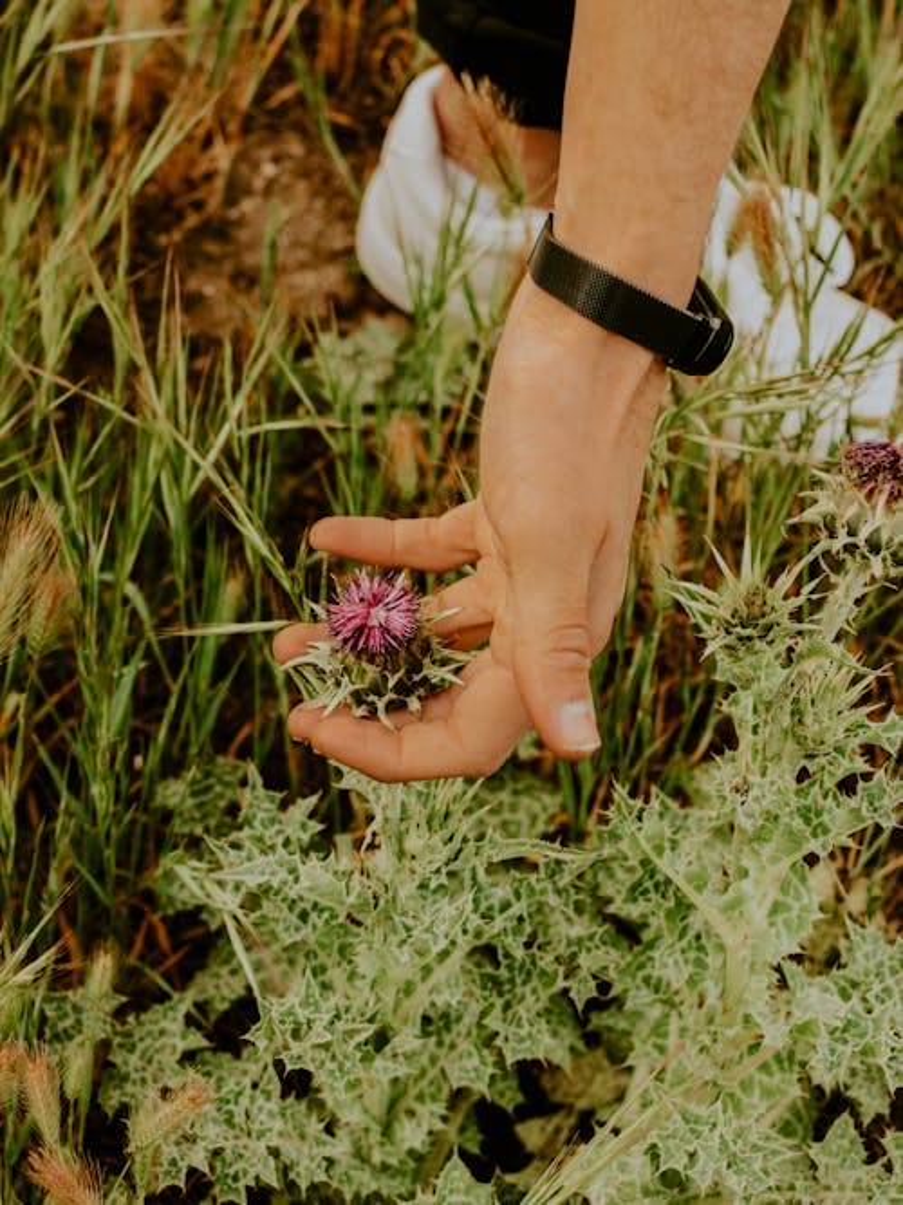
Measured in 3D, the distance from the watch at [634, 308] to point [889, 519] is 11.5 centimeters.
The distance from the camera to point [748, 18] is 57.9 centimeters.
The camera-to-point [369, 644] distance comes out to 57.2 centimeters.
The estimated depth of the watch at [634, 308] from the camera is 60.8 centimeters.
